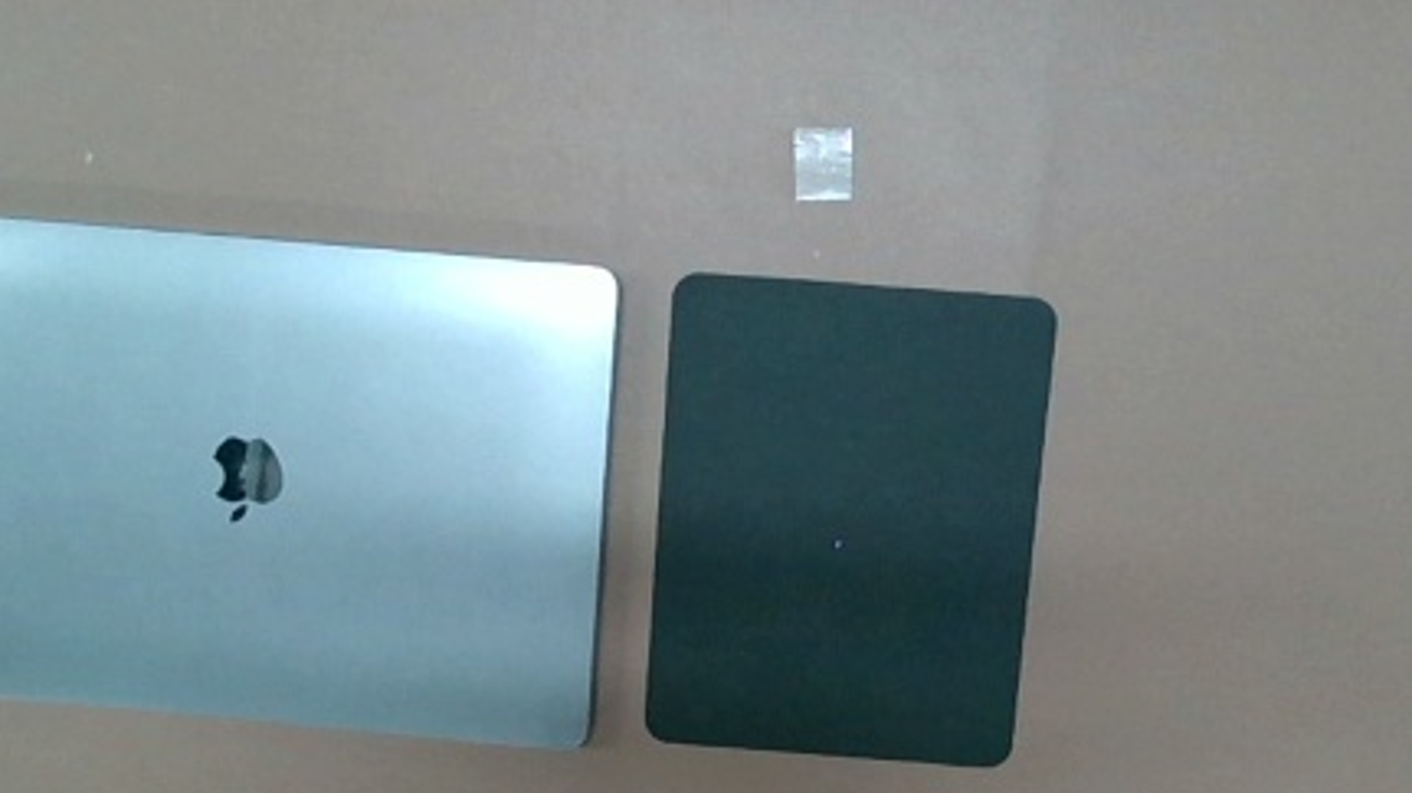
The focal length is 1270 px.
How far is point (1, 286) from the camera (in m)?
0.542
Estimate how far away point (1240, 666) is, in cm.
55.4
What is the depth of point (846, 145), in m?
0.531
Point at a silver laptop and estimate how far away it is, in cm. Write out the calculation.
Position in the image: (240, 476)
Edges: (233, 714), (273, 241)
Span in the image = √((273 − 233)² + (714 − 241)²) = 475 px
True span ≈ 20.9 cm
Distance = focal length × true span ÷ span in the image = 1270 × 20.9 ÷ 475 = 55.9 cm
